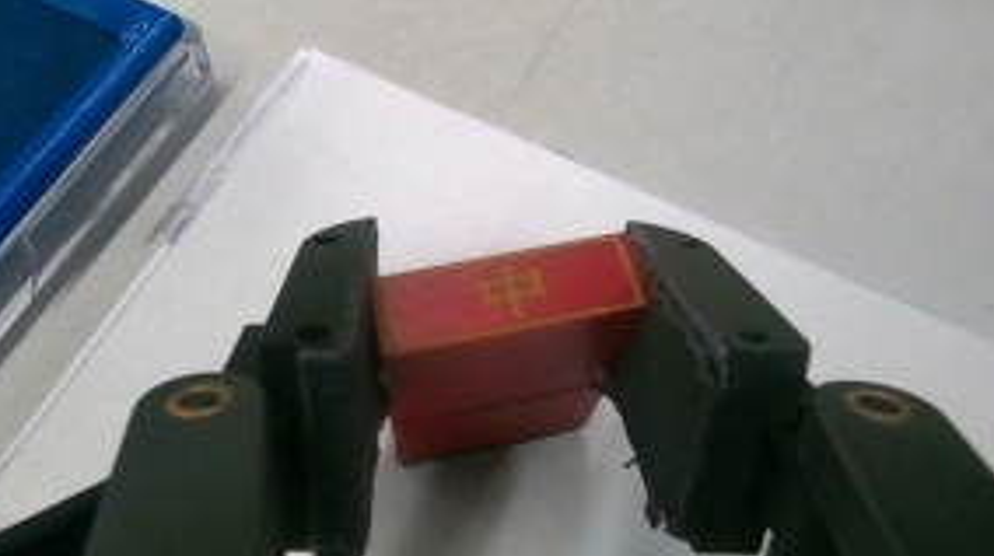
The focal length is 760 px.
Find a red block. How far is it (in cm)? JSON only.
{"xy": [502, 340], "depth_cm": 8.2}
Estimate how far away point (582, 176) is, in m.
0.15
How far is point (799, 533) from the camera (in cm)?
7.3
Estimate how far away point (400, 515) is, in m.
0.12
